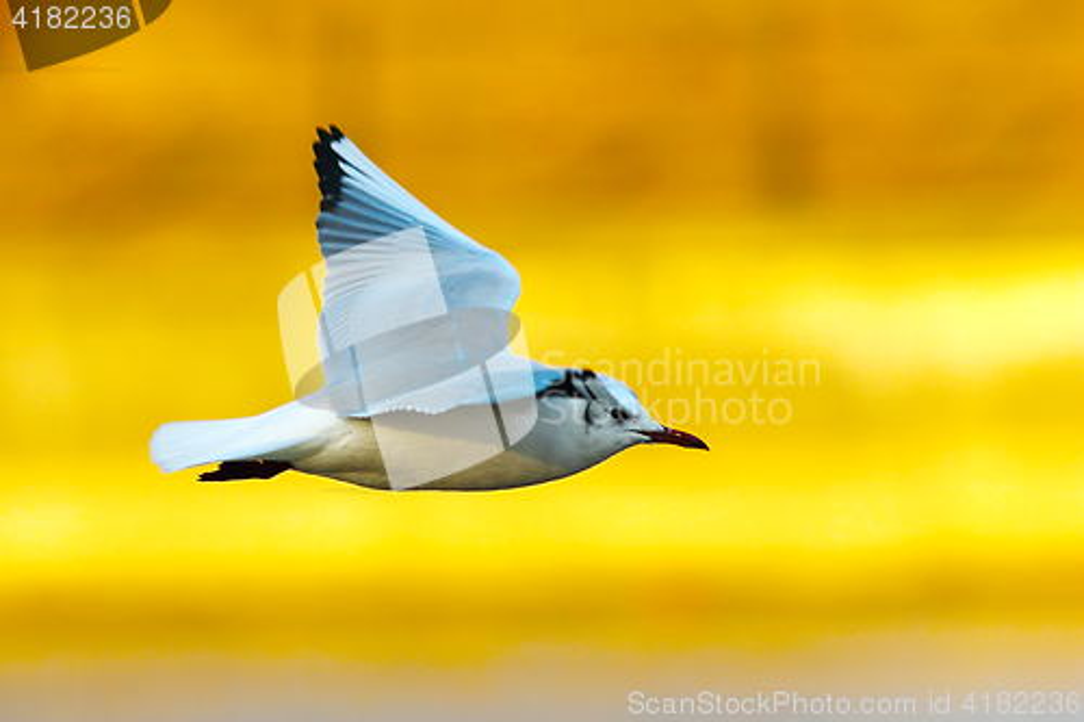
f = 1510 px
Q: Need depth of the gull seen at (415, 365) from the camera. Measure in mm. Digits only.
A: 1001
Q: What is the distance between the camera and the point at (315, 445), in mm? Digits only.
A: 997
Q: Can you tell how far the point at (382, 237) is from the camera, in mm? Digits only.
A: 1091
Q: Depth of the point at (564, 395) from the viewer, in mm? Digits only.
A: 1015
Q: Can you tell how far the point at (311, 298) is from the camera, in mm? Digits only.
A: 1075
